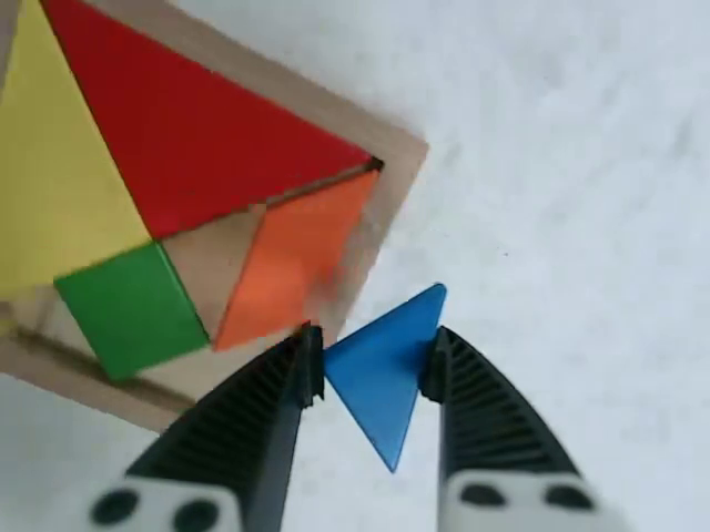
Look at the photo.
Q1. In which direction, right or left, would the green square travel across the frame if it were taken away from the middle?
A1. left

Q2. If I'm looking into the lens and want the blue triangle at 363,387 moved next to the green square, do I move it to my left or right?
A2. right

Q3. Plotting raw top-origin pixel (x, y) centers on a standard y-up chart, which point sits nearer the chart's top, the blue triangle at 363,387 or the green square?
A3. the blue triangle

Q4. With the camera turning leftward, would whatever is at the centre of the current view leave the shot later or earlier than the yellow triangle at 70,215?
A4. earlier

Q5. To tow the yellow triangle at 70,215 toward the nearer side edge of the picture, do you pull it right?
A5. no

Q6. Suppose the blue triangle at 363,387 is pushed on its left side, camera view. Does it slide toward the red triangle at 203,149?
A6. no

